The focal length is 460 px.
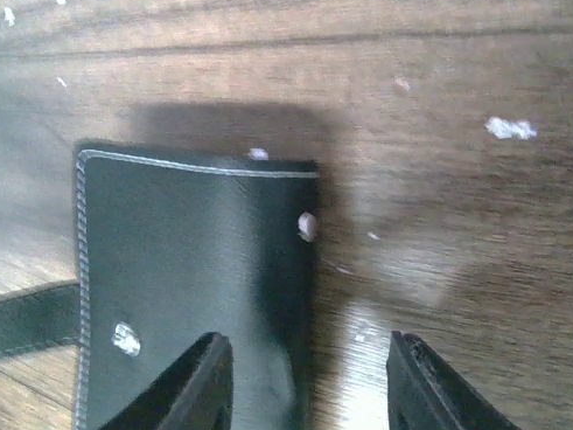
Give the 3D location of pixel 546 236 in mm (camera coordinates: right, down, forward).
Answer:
(53, 4, 91)

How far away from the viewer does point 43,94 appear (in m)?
0.174

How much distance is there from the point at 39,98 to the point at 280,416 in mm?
147

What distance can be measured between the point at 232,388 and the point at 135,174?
0.057 metres

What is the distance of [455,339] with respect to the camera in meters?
0.103

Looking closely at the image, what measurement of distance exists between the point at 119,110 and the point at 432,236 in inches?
4.32

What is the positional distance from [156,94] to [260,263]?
2.81 inches

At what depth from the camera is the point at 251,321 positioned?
10.7 cm

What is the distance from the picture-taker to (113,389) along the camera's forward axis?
0.138m

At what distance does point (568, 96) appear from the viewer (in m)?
0.086

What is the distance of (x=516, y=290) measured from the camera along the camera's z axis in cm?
9.5

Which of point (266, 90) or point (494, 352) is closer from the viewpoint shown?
point (494, 352)

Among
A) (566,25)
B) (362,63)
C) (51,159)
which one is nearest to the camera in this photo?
(566,25)

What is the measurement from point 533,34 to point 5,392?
0.810 ft

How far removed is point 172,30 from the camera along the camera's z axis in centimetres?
13.7

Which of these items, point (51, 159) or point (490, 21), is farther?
point (51, 159)

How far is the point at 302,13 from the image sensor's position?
0.114 meters

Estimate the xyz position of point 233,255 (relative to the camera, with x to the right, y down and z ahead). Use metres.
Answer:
(-0.012, 0.009, 0.105)

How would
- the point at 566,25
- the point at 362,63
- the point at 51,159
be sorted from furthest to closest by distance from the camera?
the point at 51,159 > the point at 362,63 > the point at 566,25

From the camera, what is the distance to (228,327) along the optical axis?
0.358 ft

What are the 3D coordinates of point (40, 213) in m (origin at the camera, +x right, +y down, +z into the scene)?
(-0.098, -0.001, 0.183)

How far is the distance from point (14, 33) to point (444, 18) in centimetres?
16.7
